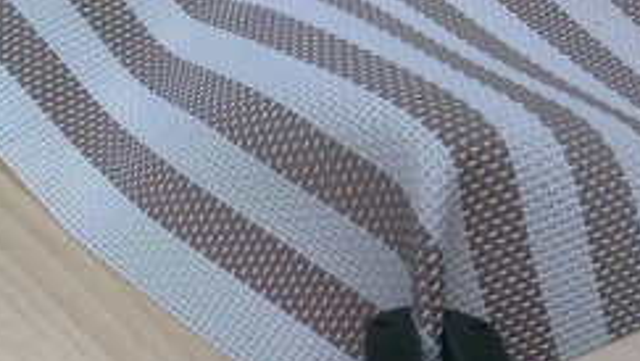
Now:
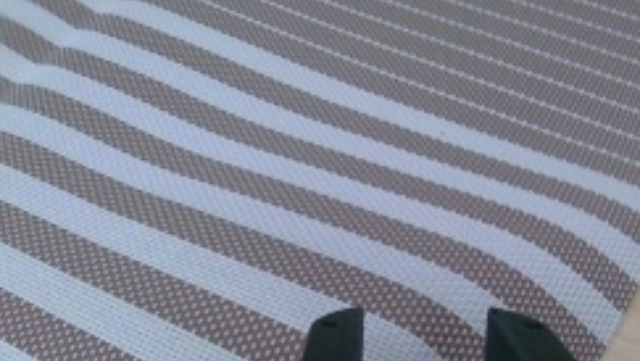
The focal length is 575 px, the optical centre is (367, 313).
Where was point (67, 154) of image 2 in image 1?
out of view
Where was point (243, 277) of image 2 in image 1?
out of view
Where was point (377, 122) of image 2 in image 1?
out of view
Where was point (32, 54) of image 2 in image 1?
out of view
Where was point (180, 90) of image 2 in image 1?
out of view
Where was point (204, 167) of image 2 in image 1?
out of view
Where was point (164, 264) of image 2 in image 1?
out of view
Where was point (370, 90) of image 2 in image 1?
out of view
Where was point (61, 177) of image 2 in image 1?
out of view
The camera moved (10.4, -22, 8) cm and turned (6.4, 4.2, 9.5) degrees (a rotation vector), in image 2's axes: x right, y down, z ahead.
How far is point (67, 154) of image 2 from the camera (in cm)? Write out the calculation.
Match in image 1: out of view, so can't triangulate
Estimated depth ≈ 19.2 cm
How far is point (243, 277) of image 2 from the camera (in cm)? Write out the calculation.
Match in image 1: out of view, so can't triangulate
Estimated depth ≈ 16.8 cm
